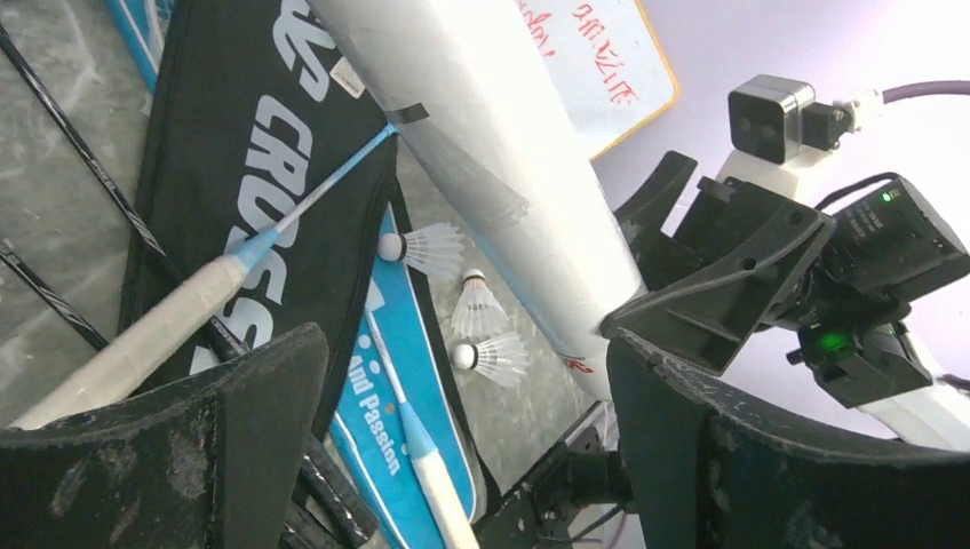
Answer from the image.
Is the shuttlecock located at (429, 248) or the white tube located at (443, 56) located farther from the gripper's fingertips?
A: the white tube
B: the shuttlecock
B
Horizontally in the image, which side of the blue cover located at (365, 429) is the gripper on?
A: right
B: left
A
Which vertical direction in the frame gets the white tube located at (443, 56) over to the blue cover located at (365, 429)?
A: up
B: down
B
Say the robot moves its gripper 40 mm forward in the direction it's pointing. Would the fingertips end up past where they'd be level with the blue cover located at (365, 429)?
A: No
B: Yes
A
